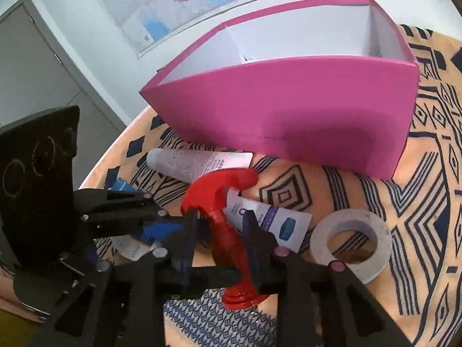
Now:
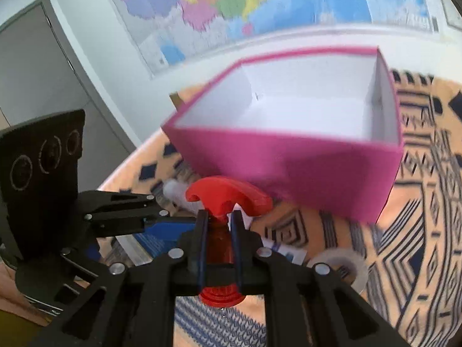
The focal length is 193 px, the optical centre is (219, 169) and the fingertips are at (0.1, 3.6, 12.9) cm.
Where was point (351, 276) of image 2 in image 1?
[371, 245]
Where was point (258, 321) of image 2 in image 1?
[265, 312]
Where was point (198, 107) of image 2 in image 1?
[180, 69]
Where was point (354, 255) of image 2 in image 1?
[371, 218]
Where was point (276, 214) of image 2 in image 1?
[272, 173]
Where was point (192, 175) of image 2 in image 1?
[180, 143]
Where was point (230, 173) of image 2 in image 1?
[220, 136]
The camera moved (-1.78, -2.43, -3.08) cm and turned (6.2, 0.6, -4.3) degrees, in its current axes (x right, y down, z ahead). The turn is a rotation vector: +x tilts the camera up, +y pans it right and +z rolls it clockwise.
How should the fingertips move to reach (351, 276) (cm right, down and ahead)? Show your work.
In image 1: (371, 245)
Lens distortion: too large to triangulate
Estimated depth ≈ 12.4 cm
Right of the camera ≈ 12.0 cm
Down from the camera ≈ 9.7 cm
Offset = (right, down, depth) - fingertips = (12.0, 9.7, 12.4) - (0.1, 3.6, 12.9) = (11.9, 6.1, -0.5) cm
Would closing now pinch that exact spot? no
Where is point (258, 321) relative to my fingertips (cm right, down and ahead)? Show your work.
In image 1: (265, 312)
Lens distortion: too large to triangulate
Estimated depth ≈ 13.2 cm
Right of the camera ≈ 3.5 cm
Down from the camera ≈ 13.8 cm
Offset = (right, down, depth) - fingertips = (3.5, 13.8, 13.2) - (0.1, 3.6, 12.9) = (3.4, 10.2, 0.3) cm
Would closing now pinch that exact spot? no
